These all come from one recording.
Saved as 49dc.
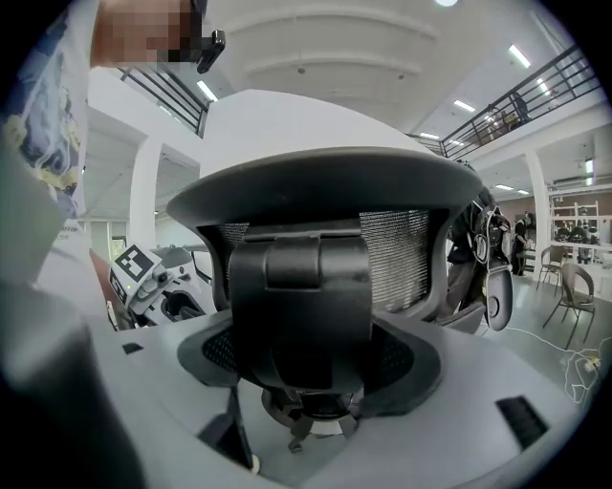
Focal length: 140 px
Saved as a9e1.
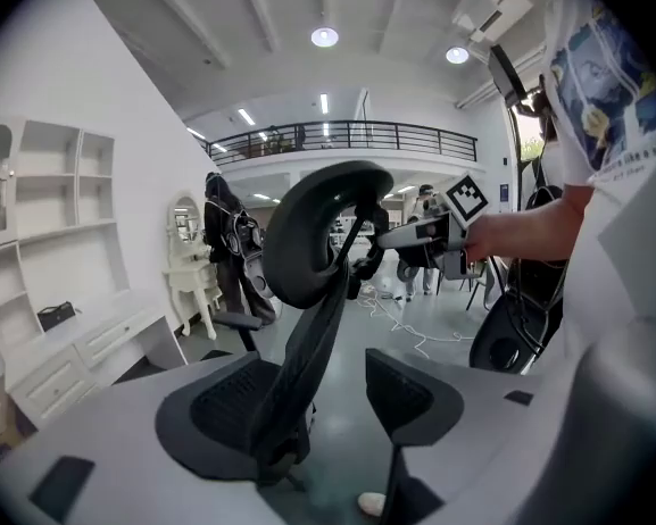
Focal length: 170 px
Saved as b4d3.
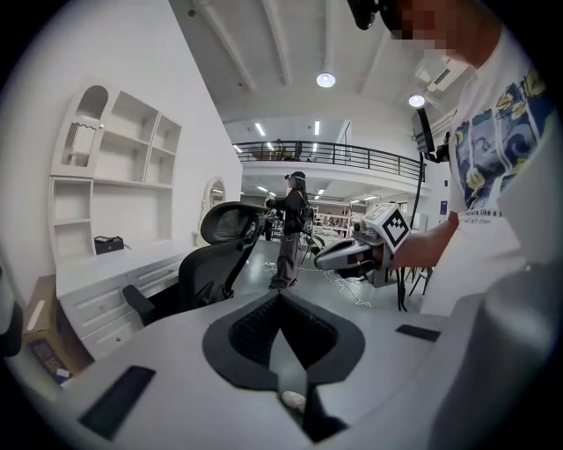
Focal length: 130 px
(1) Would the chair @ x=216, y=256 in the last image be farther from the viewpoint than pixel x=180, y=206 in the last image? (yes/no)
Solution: No.
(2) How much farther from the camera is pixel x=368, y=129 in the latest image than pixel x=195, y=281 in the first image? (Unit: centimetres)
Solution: 323
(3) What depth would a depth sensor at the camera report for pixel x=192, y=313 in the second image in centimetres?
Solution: 164
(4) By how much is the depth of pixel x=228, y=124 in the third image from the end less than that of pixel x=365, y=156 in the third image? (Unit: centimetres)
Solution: 239
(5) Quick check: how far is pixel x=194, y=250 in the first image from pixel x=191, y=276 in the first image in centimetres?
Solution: 42
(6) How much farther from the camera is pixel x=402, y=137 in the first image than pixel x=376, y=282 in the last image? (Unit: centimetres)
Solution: 141
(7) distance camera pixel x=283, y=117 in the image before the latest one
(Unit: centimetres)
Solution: 446
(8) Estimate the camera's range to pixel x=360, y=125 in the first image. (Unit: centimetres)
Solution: 165
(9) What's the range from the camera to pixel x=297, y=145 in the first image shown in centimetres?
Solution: 169
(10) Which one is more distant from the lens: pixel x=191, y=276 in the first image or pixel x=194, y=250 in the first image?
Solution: pixel x=194, y=250 in the first image
